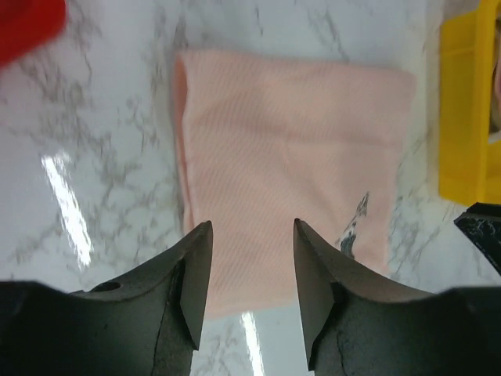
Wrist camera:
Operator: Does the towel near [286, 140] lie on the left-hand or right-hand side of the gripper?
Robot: right
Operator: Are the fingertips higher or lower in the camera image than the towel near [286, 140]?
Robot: lower
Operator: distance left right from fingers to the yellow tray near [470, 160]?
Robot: right by 25.3 cm
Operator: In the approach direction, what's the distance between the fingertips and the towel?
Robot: 15.2 cm
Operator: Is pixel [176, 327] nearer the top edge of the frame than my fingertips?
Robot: no
